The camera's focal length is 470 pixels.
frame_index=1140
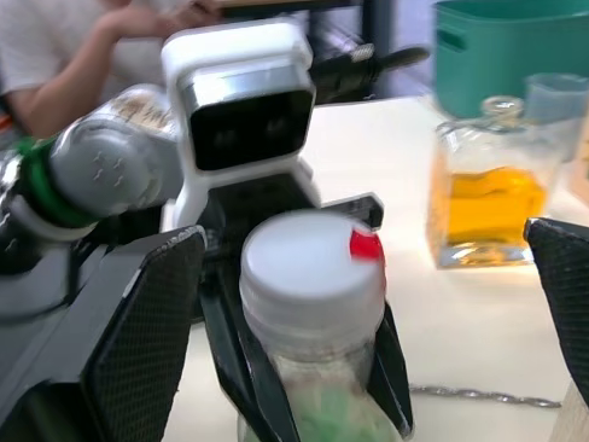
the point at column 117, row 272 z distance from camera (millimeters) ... 74
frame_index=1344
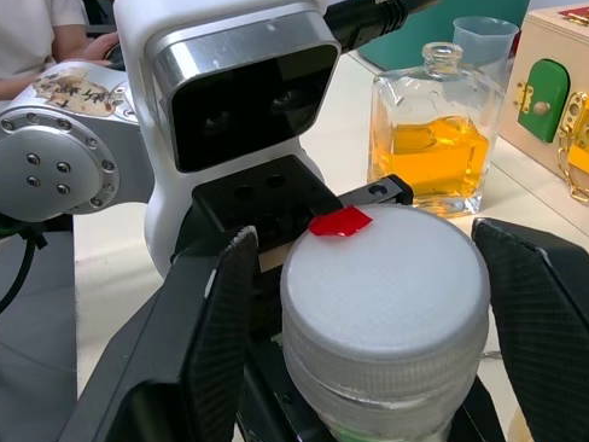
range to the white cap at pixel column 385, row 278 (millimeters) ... 90
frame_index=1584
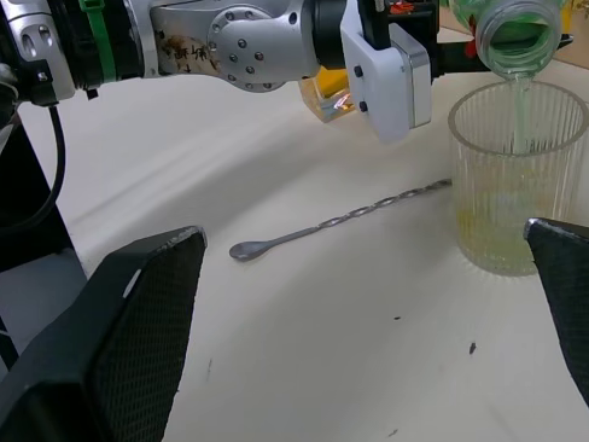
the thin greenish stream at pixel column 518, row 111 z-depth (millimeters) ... 261
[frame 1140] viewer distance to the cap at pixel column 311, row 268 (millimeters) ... 122
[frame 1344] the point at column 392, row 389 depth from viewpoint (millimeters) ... 82
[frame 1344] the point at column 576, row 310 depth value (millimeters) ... 63
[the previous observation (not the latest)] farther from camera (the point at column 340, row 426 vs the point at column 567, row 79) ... point at column 567, row 79
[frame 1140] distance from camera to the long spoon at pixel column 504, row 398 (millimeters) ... 288
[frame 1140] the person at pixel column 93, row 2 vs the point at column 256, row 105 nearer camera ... point at column 256, row 105
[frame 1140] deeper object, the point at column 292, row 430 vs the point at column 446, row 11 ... point at column 446, row 11
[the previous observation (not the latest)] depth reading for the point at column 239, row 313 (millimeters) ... 91
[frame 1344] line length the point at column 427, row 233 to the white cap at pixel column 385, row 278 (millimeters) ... 15
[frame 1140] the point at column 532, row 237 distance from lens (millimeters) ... 97
